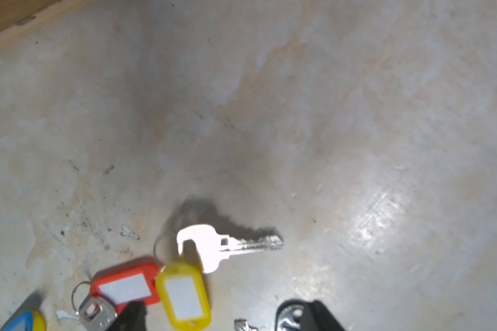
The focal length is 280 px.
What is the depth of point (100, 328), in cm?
16.5
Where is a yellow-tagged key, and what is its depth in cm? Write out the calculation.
Position in the image: (179, 280)
Opposite edges: (162, 302), (205, 292)
Size in pixels = √((205 − 162)² + (302 − 292)²) = 44 px
Actual size ≈ 2.3 cm
Depth = focal length × actual size / size in pixels = 280 × 2.3 / 44 = 14.6 cm
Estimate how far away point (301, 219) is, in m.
0.142
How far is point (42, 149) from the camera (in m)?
0.162
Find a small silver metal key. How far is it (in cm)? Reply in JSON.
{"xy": [215, 245], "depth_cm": 14.8}
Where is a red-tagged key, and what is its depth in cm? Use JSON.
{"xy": [126, 283], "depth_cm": 15.9}
